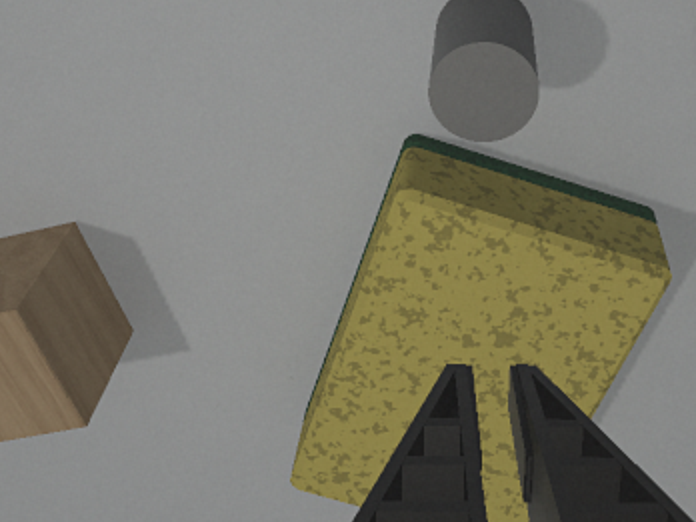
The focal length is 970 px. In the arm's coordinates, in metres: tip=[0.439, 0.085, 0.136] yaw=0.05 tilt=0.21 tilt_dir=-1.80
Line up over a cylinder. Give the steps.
Cylinder: at (485, 67)
Where the gripper would land: (488, 91)
Offset right in the picture: about -0.001 m
Offset up in the picture: about 0.006 m
Picture right, in the arm's axes = (cos(yaw), sin(yaw)) = (cos(0.05), sin(0.05)) = (0.999, 0.050)
Picture up, in the arm's axes = (-sin(yaw), cos(yaw)) = (-0.050, 0.999)
Move = offset right * picture right + offset up * picture up = -0.001 * (0.999, 0.050) + 0.006 * (-0.050, 0.999) = (-0.001, 0.006) m
Target = tip + move = (0.439, 0.085) + (-0.001, 0.006) = (0.438, 0.091) m
Length of the move = sqrt((-0.001)^2 + 0.006^2) = 0.006 m
Already lined up (within 0.02 m)? 0.006 < 0.02, so yes
